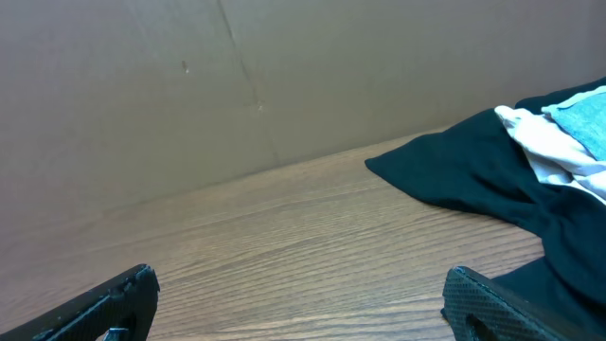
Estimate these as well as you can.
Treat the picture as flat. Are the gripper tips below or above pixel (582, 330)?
above
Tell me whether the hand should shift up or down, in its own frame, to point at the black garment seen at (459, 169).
down
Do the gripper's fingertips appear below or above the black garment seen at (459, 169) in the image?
below
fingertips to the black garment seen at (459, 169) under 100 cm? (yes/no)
yes
